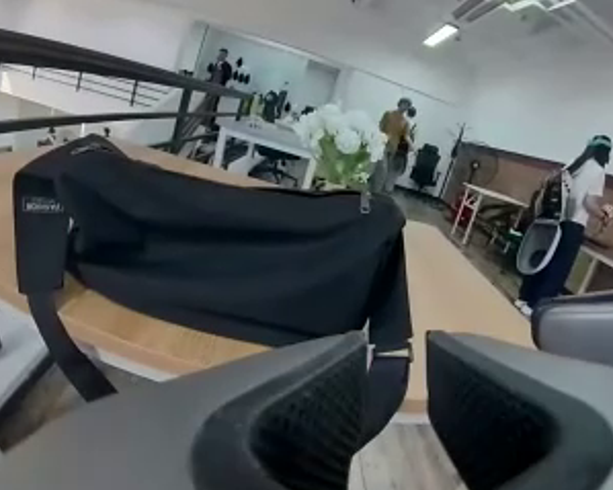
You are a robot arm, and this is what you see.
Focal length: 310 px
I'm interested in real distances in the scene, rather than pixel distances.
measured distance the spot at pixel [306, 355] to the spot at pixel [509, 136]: 15.7 feet.
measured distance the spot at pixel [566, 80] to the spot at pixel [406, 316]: 14.0 feet.
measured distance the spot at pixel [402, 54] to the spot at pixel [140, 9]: 16.3 feet.
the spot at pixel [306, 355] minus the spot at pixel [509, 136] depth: -11.4 feet.
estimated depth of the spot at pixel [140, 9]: 15.1 feet.
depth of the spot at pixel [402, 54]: 15.3 feet.
